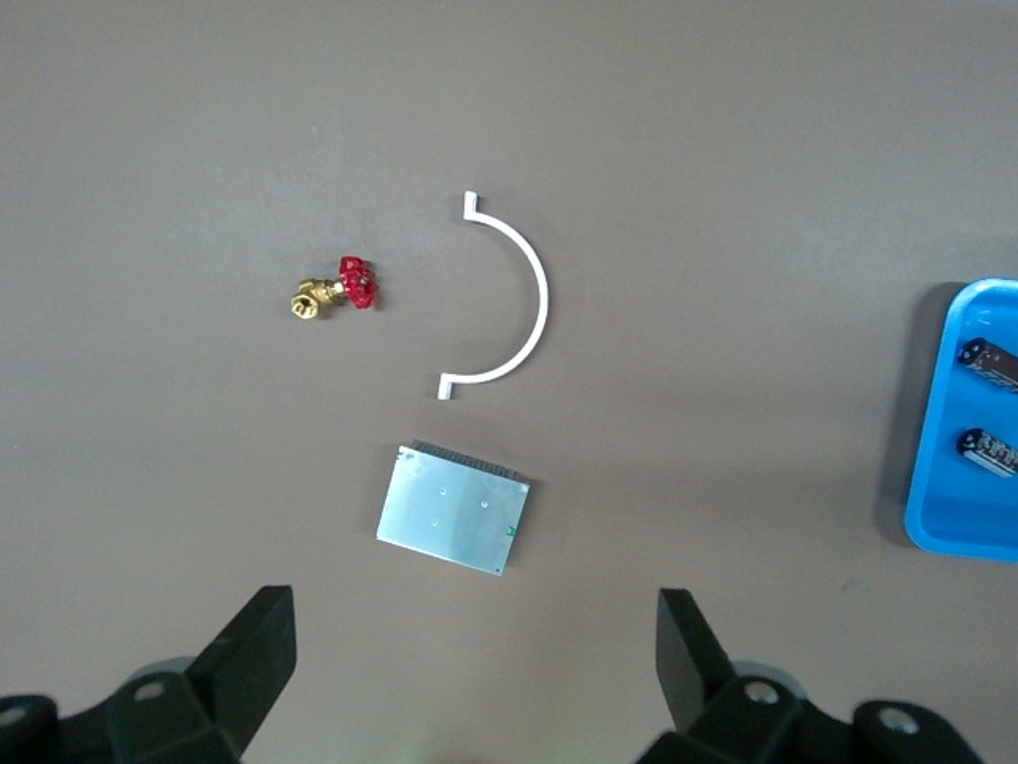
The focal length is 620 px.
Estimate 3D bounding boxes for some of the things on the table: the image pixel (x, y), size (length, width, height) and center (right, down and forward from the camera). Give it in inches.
1. white curved bracket: [471, 199], [7.6, 3.7, 0.9], [-0.4, -3.0, 23.4] in
2. brass valve: [312, 295], [1.9, 1.3, 1.3], [-7.2, -3.3, 23.5] in

